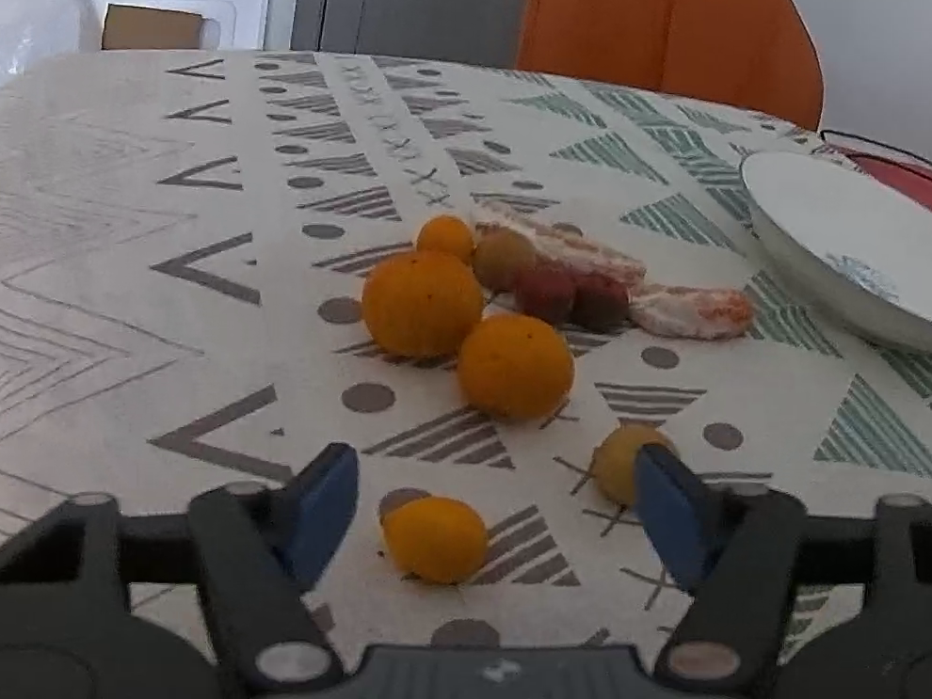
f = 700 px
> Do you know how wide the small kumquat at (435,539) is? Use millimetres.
27 millimetres.
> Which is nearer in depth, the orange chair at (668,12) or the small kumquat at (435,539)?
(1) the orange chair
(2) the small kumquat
2
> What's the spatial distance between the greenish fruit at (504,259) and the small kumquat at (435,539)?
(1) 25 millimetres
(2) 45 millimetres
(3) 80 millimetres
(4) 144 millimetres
4
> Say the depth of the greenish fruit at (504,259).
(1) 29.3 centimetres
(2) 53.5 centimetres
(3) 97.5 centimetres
1
